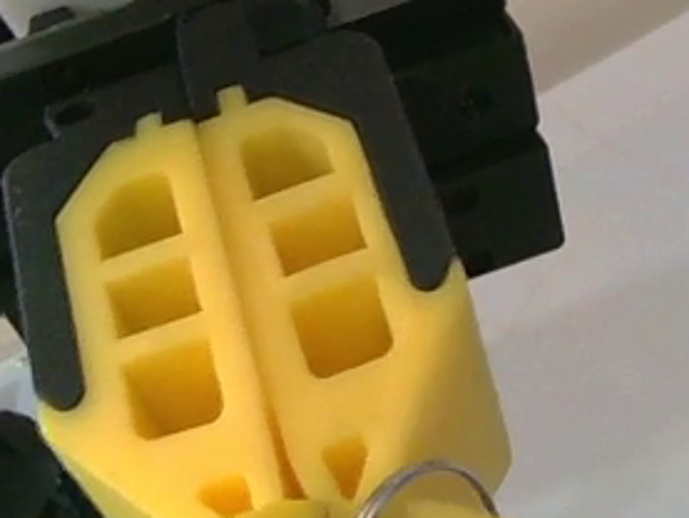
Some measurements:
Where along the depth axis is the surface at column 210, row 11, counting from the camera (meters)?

0.140 meters

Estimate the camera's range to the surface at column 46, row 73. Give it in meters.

0.141 meters

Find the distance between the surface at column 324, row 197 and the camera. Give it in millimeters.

118 millimeters

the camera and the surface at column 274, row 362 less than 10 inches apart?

Yes

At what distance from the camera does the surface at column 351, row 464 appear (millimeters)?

105 millimeters

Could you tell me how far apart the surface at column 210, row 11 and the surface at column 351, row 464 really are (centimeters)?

7.0 centimeters

